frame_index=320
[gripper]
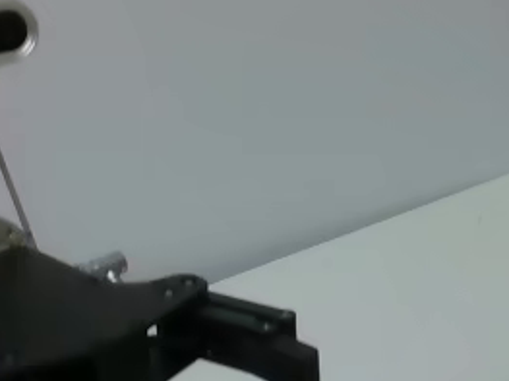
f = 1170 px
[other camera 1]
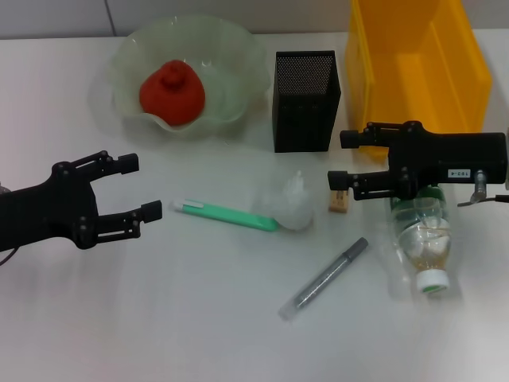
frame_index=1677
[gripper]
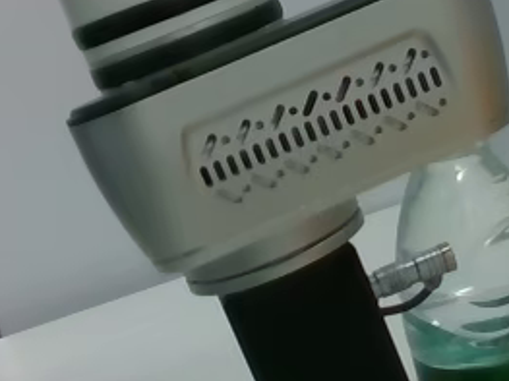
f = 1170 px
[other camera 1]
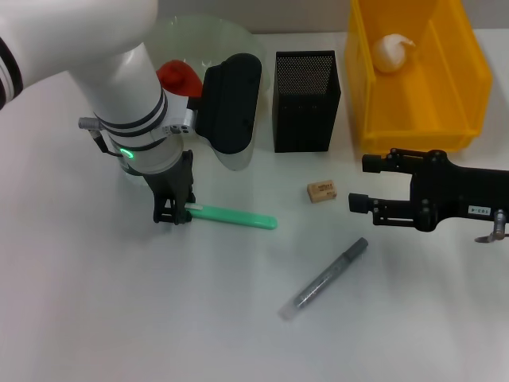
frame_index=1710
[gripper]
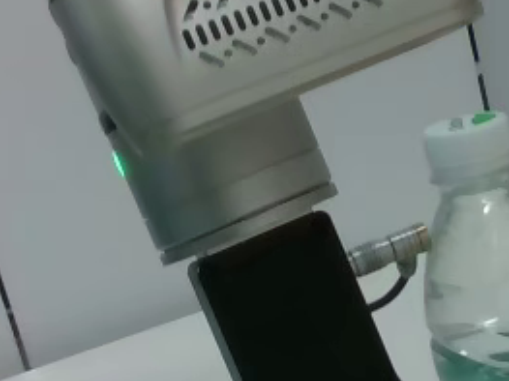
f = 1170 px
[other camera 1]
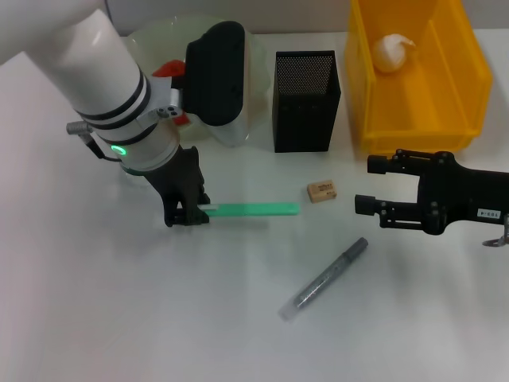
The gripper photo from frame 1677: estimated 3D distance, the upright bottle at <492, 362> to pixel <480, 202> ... 2.2 in
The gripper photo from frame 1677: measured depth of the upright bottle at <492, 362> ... 15.9 in
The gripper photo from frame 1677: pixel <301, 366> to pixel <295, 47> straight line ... 3.6 in
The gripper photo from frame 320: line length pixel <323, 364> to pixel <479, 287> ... 4.5 in
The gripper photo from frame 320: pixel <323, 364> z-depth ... 26.7 in
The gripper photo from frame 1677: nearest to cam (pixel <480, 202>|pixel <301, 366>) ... Pixel <301, 366>
